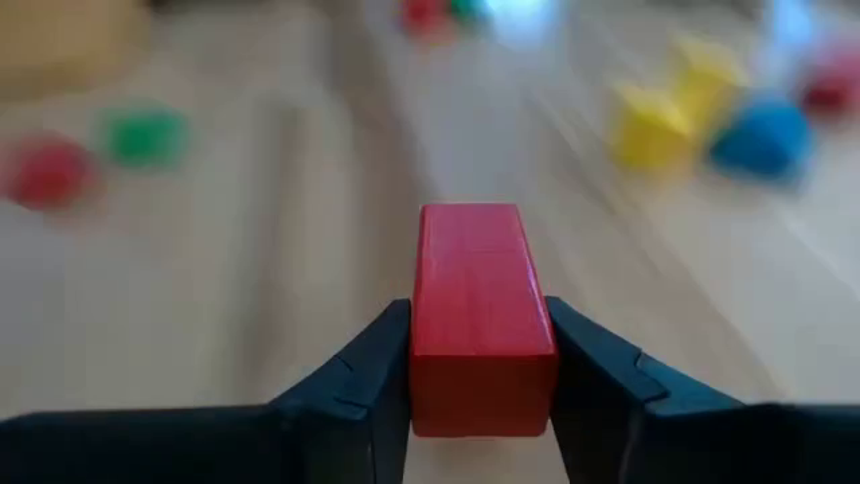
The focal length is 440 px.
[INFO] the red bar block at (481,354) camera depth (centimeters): 8.0
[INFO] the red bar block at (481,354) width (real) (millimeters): 28
